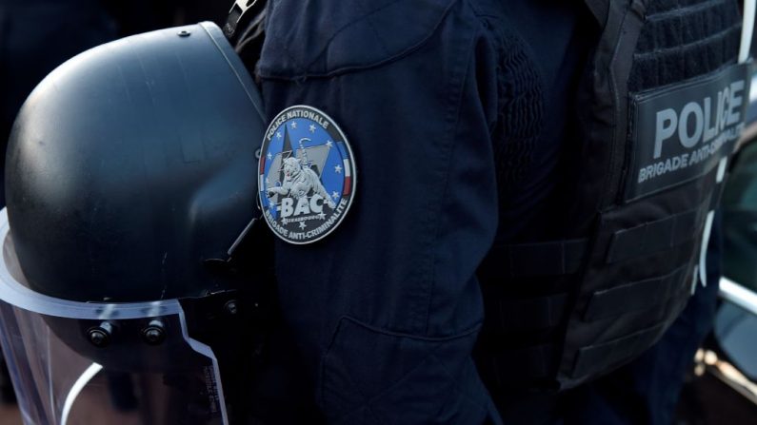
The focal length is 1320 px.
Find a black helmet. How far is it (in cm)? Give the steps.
Location: (135, 168)
Edges: (53, 296), (221, 31)
Size in pixels = √((221 − 53)² + (296 − 31)²) = 314 px
True size ≈ 23.0 cm
Distance from the camera = focal length × true size / size in pixels = 1320 × 23.0 / 314 = 96.7 cm
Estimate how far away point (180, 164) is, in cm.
95.7
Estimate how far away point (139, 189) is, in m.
0.950
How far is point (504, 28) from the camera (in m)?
0.904
